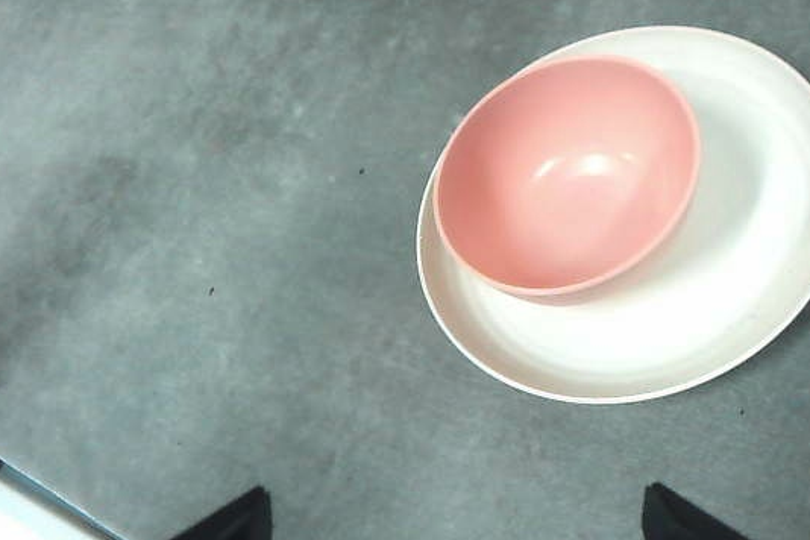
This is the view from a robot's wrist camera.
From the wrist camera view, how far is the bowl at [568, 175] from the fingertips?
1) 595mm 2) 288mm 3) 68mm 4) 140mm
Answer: 2
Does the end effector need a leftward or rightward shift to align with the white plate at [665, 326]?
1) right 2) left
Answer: 1
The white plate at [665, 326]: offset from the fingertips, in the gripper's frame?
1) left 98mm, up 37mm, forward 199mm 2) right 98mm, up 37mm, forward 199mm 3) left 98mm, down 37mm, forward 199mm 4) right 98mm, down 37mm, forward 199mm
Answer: 4
